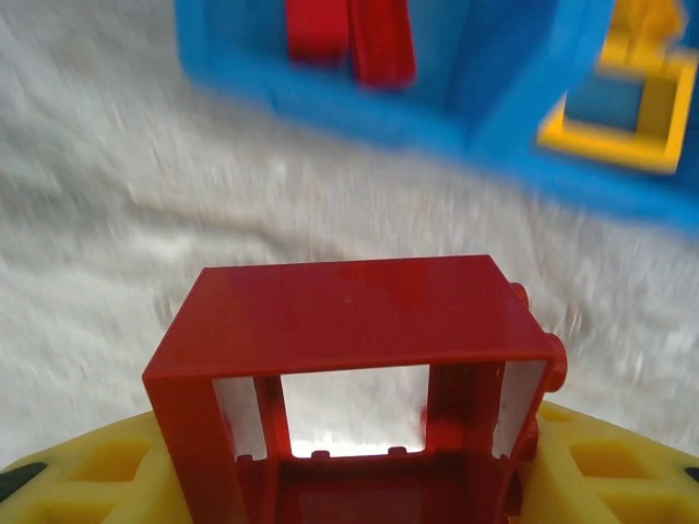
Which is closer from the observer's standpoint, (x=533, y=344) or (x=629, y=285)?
(x=533, y=344)

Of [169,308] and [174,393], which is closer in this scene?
[174,393]

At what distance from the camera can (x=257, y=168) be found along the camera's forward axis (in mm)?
254

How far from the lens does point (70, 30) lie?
0.233 m

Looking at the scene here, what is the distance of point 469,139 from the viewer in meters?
0.211

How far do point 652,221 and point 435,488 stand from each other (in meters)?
0.232

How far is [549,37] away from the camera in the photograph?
0.526ft

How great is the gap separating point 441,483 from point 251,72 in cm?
18.3

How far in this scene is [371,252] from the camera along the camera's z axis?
26.8 centimetres

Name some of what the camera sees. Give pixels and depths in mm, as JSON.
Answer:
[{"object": "blue bin", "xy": [523, 78], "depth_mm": 174}]

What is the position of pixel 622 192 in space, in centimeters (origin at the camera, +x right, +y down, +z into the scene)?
(14.4, -3.8, 22.9)

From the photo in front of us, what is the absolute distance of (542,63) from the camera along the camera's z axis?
0.547 ft

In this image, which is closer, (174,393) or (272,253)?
(174,393)

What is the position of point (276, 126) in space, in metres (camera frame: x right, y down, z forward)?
(-0.046, -0.081, 0.253)

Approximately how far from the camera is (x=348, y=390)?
0.272 meters

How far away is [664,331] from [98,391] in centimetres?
37.7

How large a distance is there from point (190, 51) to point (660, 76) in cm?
27.1

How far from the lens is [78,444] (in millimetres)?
69
